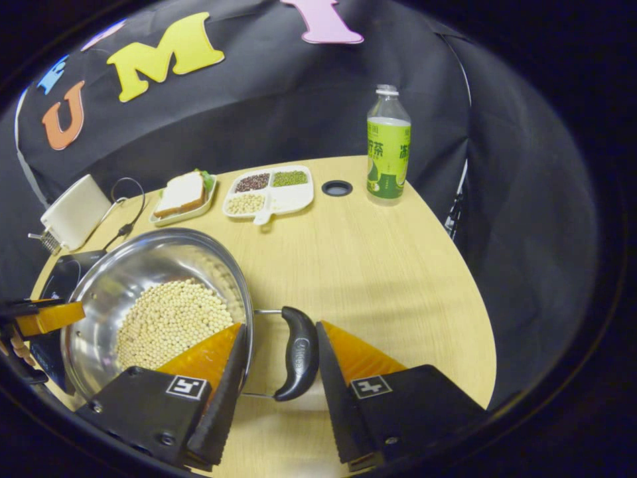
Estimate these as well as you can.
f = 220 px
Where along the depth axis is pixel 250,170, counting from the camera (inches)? It's about 18.2 in away.
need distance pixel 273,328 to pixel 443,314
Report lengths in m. Around 0.185 m.
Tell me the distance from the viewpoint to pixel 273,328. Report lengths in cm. 19.7 cm.
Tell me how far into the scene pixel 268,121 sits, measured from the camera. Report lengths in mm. It's roughly 489 mm from the lens.
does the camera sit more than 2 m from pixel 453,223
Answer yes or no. no
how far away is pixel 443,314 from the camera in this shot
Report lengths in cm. 19.2 cm.
